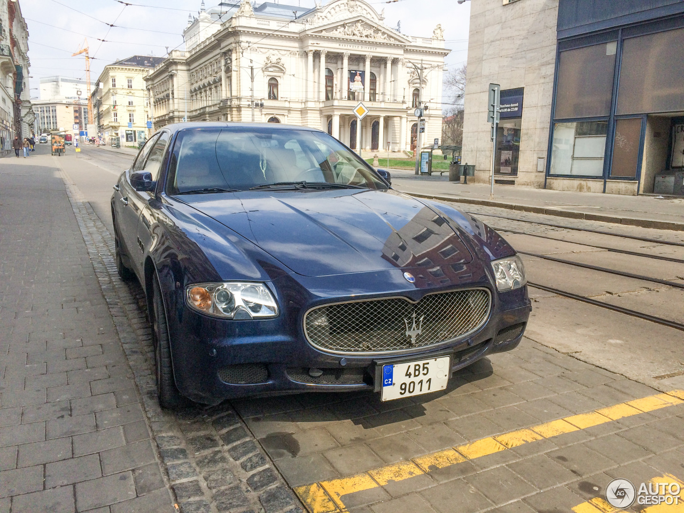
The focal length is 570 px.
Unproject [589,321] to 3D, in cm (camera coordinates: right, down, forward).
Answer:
(217, 57, 504)

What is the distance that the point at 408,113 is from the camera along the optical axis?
261 feet

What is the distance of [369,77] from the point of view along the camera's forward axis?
256 feet

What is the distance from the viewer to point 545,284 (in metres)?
6.43

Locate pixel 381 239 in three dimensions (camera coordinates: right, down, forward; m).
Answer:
(0.21, -0.09, 3.14)

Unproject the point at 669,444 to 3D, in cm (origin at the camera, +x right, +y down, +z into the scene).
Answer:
(164, 94, 288)

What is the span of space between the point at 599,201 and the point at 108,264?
1343cm

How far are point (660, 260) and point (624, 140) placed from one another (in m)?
11.5

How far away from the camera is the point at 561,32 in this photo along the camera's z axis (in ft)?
64.7

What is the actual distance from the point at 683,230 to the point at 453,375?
9.24m

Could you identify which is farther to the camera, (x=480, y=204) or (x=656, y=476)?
(x=480, y=204)

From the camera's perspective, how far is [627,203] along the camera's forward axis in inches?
595

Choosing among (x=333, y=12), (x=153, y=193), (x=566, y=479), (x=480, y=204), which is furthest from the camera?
(x=333, y=12)

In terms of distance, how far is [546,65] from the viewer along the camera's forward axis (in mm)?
20469

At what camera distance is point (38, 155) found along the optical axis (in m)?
52.7

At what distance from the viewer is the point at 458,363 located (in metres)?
3.04

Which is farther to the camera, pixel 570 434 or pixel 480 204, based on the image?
pixel 480 204

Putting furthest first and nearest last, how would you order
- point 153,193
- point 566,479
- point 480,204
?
1. point 480,204
2. point 153,193
3. point 566,479

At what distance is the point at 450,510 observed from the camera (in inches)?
92.4

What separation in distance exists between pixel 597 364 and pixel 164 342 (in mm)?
2901

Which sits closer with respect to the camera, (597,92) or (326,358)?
(326,358)

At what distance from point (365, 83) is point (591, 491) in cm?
7773

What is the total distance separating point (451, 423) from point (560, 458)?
1.89ft
